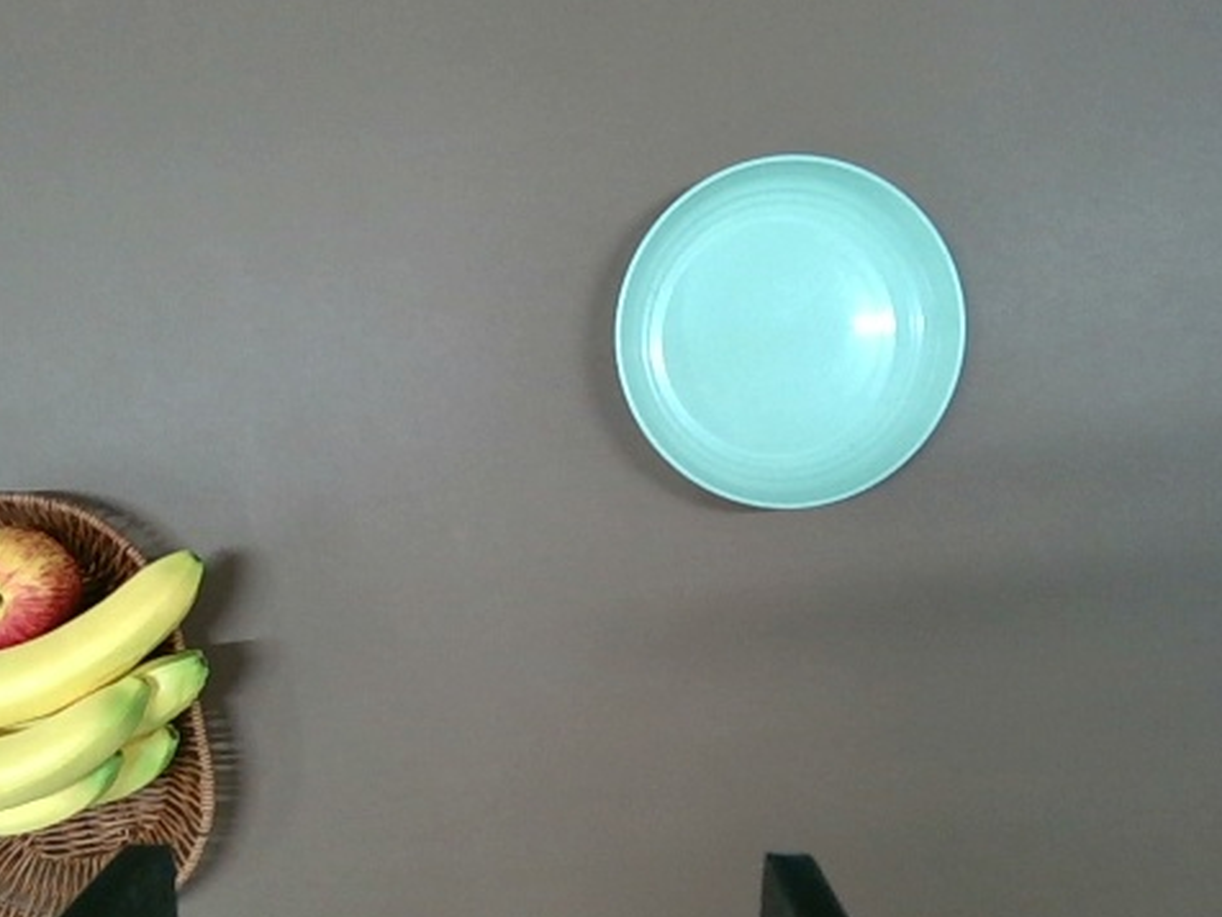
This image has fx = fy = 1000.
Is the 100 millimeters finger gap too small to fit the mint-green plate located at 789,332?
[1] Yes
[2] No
1
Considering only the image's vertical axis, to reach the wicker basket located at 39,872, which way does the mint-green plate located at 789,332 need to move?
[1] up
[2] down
2
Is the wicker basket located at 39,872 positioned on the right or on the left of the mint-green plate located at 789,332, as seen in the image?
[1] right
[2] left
2
